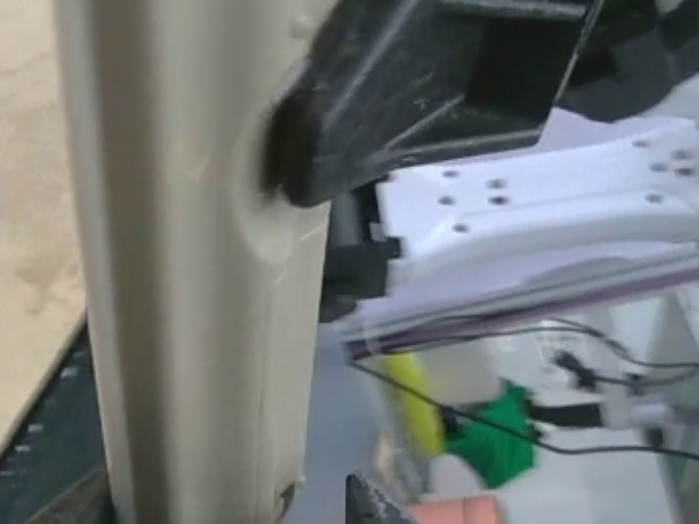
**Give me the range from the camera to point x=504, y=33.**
It's about 15.4 cm away.

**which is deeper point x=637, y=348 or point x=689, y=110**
point x=637, y=348

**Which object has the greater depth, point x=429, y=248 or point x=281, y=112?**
Point x=429, y=248 is further.

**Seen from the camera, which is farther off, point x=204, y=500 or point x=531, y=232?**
Point x=531, y=232, it's more distant.

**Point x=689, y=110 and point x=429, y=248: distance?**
Somewhere around 15.6 cm.

